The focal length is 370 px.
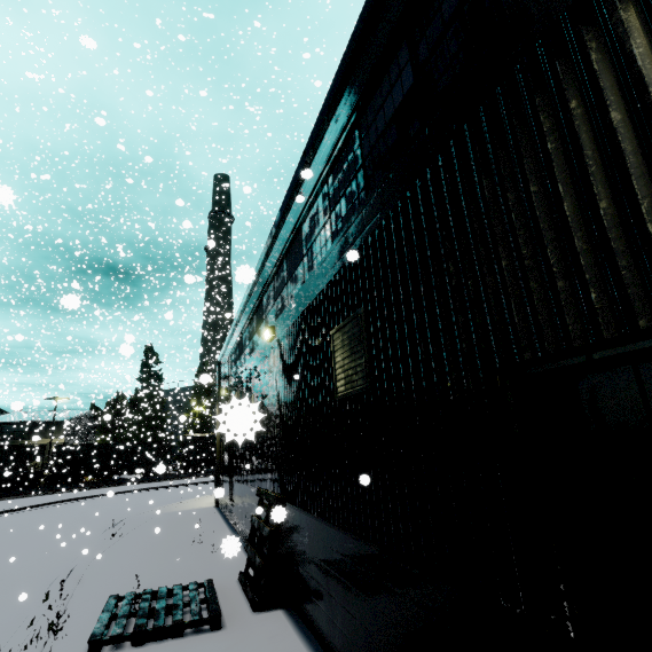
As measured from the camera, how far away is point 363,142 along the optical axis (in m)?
5.14

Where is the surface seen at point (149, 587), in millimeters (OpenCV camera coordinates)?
(-3911, 5776, 7734)

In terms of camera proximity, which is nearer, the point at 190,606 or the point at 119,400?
the point at 190,606

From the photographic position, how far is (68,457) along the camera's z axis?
34116 millimetres

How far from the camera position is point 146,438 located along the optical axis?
5280cm

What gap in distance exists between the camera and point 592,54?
2.14 metres

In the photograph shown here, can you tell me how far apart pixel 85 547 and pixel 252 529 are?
8824 millimetres

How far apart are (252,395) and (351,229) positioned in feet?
23.9

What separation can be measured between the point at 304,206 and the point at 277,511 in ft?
17.5

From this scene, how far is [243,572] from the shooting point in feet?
26.1

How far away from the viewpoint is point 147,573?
866cm

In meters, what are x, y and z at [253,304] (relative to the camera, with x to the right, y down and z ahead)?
(-2.33, -0.70, 11.67)

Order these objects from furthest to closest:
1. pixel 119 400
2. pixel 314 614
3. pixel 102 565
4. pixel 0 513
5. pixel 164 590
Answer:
pixel 119 400 → pixel 0 513 → pixel 102 565 → pixel 164 590 → pixel 314 614

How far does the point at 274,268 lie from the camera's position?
9.42 metres

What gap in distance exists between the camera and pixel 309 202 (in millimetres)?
6936

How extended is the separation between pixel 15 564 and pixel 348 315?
13.9 m

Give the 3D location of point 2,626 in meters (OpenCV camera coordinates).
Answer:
(-6.36, 5.90, 6.72)

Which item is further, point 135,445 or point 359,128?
point 135,445

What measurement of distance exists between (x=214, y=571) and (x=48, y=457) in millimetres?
43147

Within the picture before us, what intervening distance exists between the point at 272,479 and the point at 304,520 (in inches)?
93.7

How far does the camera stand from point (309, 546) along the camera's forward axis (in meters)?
5.79

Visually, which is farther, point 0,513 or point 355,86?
point 0,513

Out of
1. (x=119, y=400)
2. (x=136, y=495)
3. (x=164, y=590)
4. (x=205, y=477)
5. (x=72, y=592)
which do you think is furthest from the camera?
(x=119, y=400)
